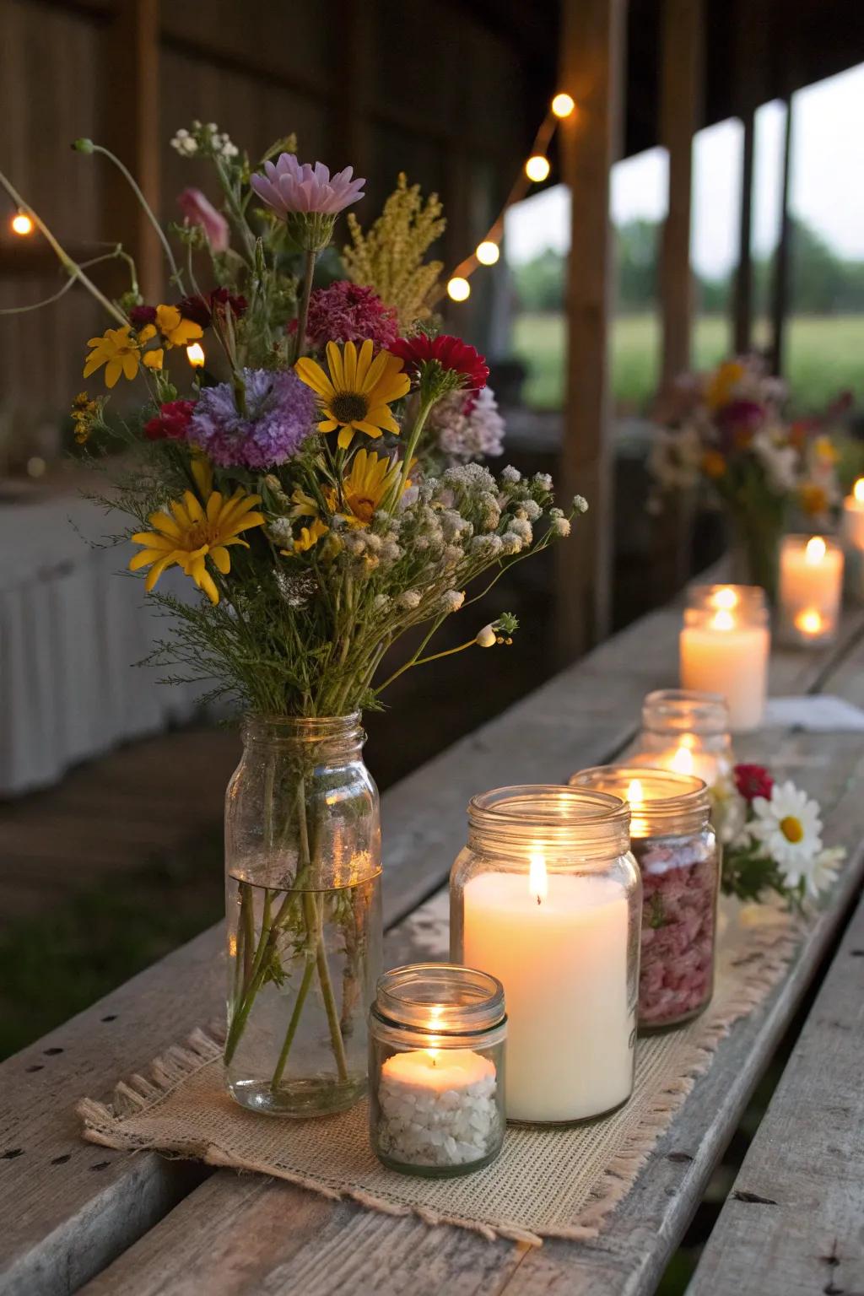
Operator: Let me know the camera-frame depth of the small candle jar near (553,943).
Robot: 101.9 centimetres
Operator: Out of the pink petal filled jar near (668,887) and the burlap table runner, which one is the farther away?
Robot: The pink petal filled jar
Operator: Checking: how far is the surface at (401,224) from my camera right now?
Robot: 108.3 centimetres
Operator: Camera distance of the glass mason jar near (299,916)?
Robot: 101.4 centimetres
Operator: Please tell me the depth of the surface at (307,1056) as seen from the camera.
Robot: 103.1 centimetres
